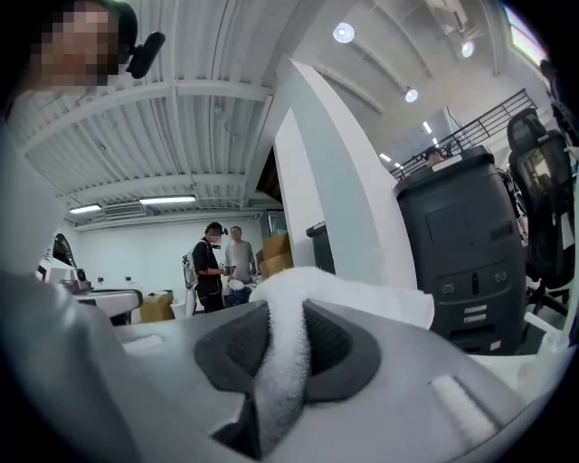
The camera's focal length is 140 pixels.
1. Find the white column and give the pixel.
x=336, y=195
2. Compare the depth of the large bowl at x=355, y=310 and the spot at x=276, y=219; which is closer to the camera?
no large bowl in this image
